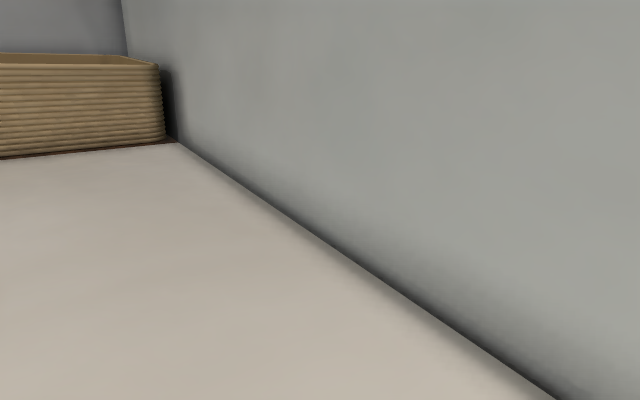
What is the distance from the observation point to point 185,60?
53.3cm

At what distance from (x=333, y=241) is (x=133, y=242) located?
157 millimetres

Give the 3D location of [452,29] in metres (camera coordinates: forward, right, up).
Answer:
(0.200, 0.068, 0.088)

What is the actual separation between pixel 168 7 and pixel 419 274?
0.519 m

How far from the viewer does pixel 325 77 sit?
0.291 meters

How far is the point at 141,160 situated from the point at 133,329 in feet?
1.105

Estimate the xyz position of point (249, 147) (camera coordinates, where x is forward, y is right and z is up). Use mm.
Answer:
(420, -76, 57)

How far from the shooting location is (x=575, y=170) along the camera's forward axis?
0.543 ft

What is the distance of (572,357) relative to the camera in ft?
0.594

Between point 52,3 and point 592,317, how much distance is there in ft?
3.009

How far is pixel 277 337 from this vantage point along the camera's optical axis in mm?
209

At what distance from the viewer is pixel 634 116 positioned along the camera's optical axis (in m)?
0.146

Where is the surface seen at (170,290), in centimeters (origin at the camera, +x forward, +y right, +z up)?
(24.4, -9.4, -5.7)

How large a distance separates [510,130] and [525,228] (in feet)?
0.157

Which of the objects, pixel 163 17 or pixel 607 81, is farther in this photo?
pixel 163 17

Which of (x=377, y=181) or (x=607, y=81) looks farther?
(x=377, y=181)

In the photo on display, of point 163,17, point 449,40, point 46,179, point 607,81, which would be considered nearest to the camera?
point 607,81

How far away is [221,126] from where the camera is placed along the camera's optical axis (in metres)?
0.473

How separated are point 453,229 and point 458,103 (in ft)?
0.230

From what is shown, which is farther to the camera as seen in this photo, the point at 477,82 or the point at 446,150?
the point at 446,150

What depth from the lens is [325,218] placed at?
32.6 cm

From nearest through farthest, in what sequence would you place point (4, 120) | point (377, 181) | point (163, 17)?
point (377, 181) → point (4, 120) → point (163, 17)

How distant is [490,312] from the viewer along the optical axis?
213mm
